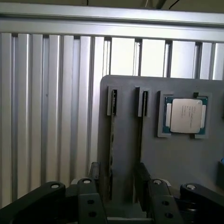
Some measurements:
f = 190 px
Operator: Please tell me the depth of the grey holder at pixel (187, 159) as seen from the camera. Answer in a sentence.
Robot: The range from the camera to the grey holder at pixel (187, 159) is 24.8 cm.
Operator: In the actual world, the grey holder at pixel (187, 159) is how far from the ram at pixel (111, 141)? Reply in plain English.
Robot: Straight-line distance, the grey holder at pixel (187, 159) to the ram at pixel (111, 141): 10.6 cm.
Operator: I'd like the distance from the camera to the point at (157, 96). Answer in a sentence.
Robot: The depth of the point at (157, 96) is 24.0 cm.
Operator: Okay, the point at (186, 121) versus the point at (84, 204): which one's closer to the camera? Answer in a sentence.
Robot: Of the point at (186, 121) and the point at (84, 204), nearest the camera position is the point at (84, 204).
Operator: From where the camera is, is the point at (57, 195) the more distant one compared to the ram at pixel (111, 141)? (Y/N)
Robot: N
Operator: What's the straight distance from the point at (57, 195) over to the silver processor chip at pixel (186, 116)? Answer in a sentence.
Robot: Taking depth into account, the point at (57, 195) and the silver processor chip at pixel (186, 116) are 18.6 cm apart.
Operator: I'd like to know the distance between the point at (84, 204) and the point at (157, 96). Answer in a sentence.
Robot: The distance of the point at (84, 204) from the point at (157, 96) is about 18.4 cm.
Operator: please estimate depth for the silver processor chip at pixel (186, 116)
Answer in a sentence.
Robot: The range from the camera to the silver processor chip at pixel (186, 116) is 23.1 cm.
